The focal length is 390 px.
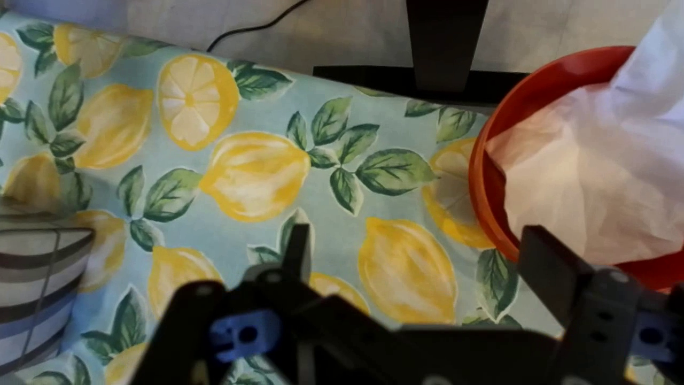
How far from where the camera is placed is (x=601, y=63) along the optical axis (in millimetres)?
203

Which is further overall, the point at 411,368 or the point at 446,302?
the point at 446,302

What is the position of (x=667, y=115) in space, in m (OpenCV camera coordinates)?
(0.154, -0.037, 0.186)

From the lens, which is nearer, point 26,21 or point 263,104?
point 263,104

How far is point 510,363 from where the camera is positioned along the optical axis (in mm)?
85

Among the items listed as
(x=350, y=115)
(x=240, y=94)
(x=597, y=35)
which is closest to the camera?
(x=350, y=115)

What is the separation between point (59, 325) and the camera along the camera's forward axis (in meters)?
0.323

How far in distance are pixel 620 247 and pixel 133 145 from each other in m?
0.352

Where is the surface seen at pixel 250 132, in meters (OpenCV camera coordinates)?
(-0.072, -0.047, 0.304)

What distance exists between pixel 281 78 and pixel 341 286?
0.537 ft

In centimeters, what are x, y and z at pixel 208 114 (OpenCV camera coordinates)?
(-10.8, -6.3, 31.2)

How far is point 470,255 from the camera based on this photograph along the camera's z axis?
264 millimetres

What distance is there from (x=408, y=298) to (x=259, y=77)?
20.0 cm

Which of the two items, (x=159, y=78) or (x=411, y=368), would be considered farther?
(x=159, y=78)

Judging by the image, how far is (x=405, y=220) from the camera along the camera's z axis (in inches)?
10.81

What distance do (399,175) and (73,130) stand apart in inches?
11.29

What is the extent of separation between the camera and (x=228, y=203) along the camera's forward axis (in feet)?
1.000

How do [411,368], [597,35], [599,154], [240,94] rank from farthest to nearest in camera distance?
[597,35], [240,94], [599,154], [411,368]

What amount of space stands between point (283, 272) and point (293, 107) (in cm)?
20.1

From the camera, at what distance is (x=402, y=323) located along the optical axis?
270mm

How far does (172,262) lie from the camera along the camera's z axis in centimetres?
31.2

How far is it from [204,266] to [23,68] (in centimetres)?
25.7

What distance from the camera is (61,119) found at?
0.346m
